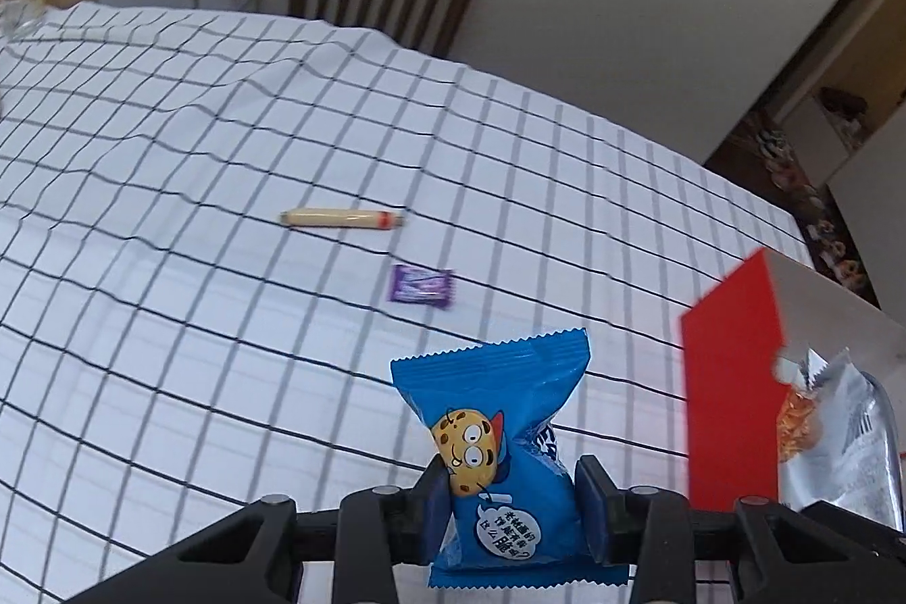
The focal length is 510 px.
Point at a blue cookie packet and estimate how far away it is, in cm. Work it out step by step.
Pixel: (488, 403)
Edges: (487, 345), (529, 585)
Size in the image = √((529 − 487)² + (585 − 345)²) = 244 px
Actual size ≈ 6.8 cm
Distance from the camera = focal length × actual size / size in the image = 510 × 6.8 / 244 = 14.2 cm
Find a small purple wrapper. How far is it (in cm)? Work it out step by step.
Pixel: (413, 284)
Edges: (392, 282), (452, 290)
Size in the image = √((452 − 392)² + (290 − 282)²) = 61 px
Actual size ≈ 4.3 cm
Distance from the camera = focal length × actual size / size in the image = 510 × 4.3 / 61 = 36.0 cm
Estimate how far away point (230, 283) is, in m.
0.298
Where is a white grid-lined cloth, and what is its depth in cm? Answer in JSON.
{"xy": [184, 357], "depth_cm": 26.5}
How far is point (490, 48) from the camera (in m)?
1.090
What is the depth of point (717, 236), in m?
0.517
